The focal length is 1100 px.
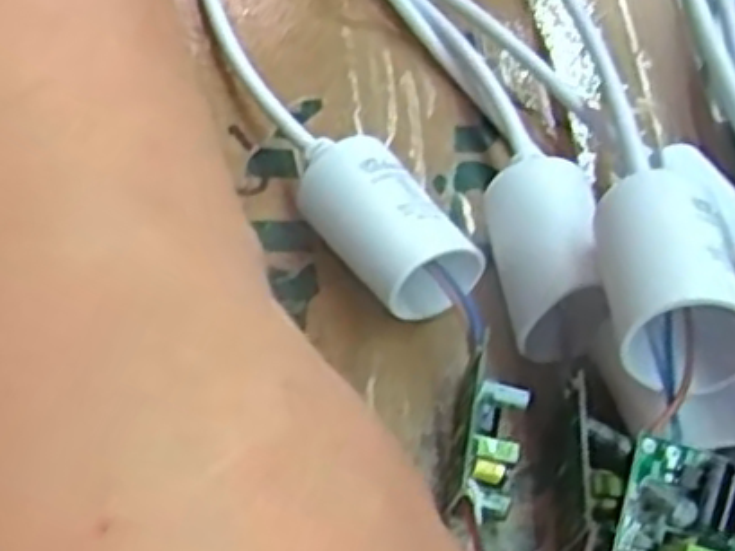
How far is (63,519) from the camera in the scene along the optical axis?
0.427 feet

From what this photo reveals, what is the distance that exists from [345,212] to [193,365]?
0.124 metres

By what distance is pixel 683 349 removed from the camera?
22.1 centimetres

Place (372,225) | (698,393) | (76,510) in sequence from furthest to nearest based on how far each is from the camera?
(372,225) → (698,393) → (76,510)

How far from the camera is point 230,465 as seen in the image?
13.8 centimetres

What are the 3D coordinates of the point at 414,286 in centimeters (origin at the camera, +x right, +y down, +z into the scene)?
(1.1, 0.3, 26.0)

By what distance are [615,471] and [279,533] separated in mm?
120

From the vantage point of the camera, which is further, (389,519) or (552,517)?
(552,517)

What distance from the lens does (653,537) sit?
8.25 inches

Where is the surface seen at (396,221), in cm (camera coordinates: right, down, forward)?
(0.7, -1.3, 25.7)

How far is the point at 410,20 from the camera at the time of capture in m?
0.332

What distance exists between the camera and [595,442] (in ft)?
0.781

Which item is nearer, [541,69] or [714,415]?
[714,415]

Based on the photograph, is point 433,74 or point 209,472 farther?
point 433,74

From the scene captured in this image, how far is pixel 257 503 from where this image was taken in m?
0.138

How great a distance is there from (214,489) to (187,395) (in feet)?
0.040

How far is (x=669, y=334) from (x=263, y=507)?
111 millimetres

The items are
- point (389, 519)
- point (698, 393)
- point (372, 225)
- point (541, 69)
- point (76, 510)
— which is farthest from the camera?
point (541, 69)

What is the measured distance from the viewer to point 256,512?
13.8cm

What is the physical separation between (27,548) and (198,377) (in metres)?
0.028

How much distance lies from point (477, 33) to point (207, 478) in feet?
0.716

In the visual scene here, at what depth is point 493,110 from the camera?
309 millimetres

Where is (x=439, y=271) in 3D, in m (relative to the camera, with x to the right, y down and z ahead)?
(0.017, -0.001, 0.255)
